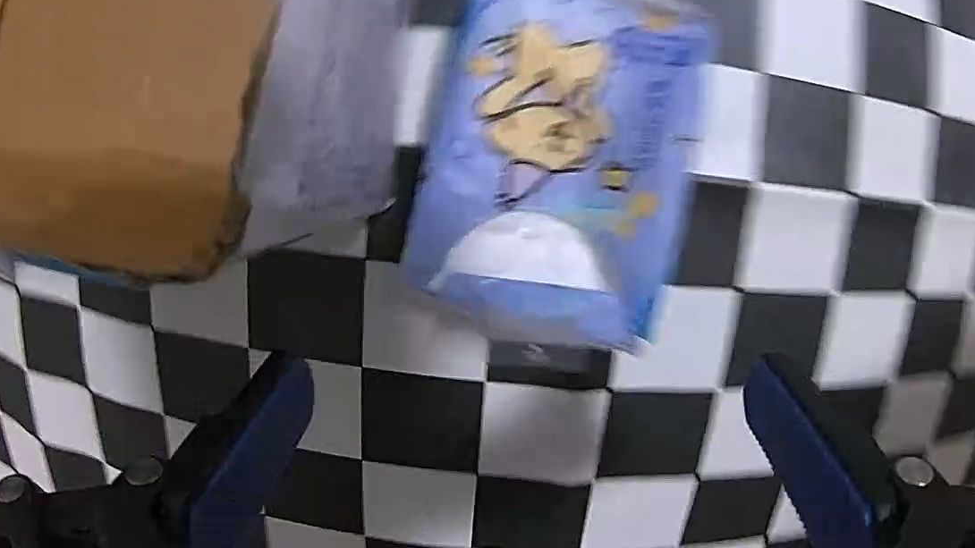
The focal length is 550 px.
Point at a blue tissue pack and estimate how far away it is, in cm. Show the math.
Location: (554, 197)
Edge pixels: (432, 136), (690, 192)
Apparent span = √((690 − 432)² + (192 − 136)²) = 264 px
Physical span ≈ 7.1 cm
Depth = focal length × physical span ÷ apparent span = 550 × 7.1 ÷ 264 = 14.8 cm
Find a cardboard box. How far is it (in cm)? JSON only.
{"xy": [106, 136], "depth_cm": 15.8}
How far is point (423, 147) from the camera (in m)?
0.173
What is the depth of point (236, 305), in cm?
17.4
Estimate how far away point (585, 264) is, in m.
0.148
